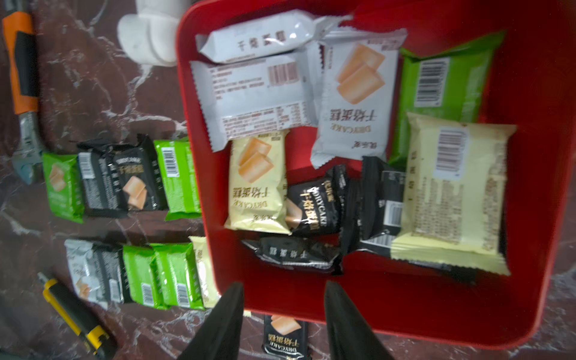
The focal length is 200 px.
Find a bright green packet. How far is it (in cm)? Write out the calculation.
Pixel: (61, 165)
Opposite edges: (59, 155), (69, 220)
Size in pixels = sqrt((69 - 59)^2 + (220 - 155)^2) = 66 px
True size: about 7.5 cm
Depth = focal length * true size / size in pixels = 200 * 7.5 / 66 = 22.7 cm
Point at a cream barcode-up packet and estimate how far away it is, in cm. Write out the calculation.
Pixel: (457, 159)
Opposite edges: (450, 264), (467, 124)
Size in pixels = sqrt((467 - 450)^2 + (264 - 124)^2) = 141 px
True size: about 7.2 cm
Depth = focal length * true size / size in pixels = 200 * 7.2 / 141 = 10.2 cm
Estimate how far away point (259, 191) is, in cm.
15.3
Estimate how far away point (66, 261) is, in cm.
29.7
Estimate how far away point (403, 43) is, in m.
0.14
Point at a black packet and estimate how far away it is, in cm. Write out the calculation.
Pixel: (286, 345)
Opposite edges: (264, 336), (307, 339)
Size in pixels = sqrt((307 - 264)^2 + (339 - 336)^2) = 43 px
True size: about 4.4 cm
Depth = focal length * true size / size in pixels = 200 * 4.4 / 43 = 20.5 cm
